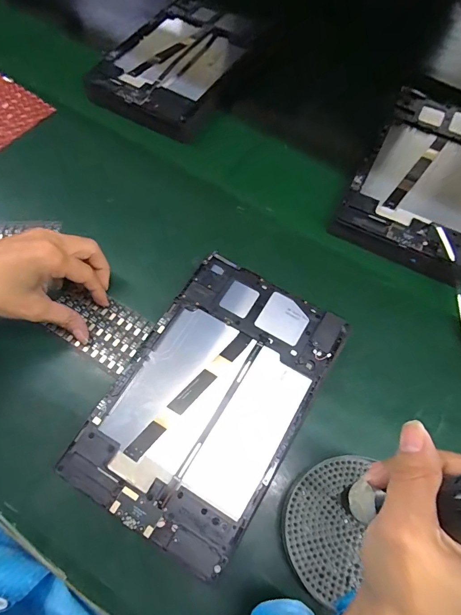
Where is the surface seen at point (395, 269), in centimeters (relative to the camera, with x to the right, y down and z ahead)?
(17.3, -3.5, 39.3)

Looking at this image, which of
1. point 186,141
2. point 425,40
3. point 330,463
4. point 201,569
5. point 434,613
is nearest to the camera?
point 434,613

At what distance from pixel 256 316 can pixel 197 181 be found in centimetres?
20.1

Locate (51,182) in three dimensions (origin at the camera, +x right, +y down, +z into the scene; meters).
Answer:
(-0.211, -0.142, 0.426)

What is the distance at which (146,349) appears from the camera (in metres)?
0.307

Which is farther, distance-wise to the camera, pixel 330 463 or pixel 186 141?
pixel 186 141

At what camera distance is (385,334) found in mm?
368

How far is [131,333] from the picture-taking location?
33.9 centimetres

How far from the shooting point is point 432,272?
1.267 ft

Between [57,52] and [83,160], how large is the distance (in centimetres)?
26.6

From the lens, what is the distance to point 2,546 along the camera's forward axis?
289 mm

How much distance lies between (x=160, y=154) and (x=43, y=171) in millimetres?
141

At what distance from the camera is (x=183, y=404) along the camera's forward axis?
0.947 feet

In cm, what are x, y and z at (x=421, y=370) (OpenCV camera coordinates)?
(18.5, 6.5, 34.9)

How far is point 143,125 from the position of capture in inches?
18.38

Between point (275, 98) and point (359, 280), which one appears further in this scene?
point (275, 98)

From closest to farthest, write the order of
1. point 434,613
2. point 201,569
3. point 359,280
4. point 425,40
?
1. point 434,613
2. point 201,569
3. point 359,280
4. point 425,40

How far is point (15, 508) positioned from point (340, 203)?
1.414 ft

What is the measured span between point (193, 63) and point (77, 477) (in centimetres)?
53.4

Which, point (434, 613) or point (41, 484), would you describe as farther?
point (41, 484)

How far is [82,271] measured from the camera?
0.996 ft

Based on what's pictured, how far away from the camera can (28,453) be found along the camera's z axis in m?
0.285

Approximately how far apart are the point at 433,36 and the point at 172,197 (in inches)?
35.08
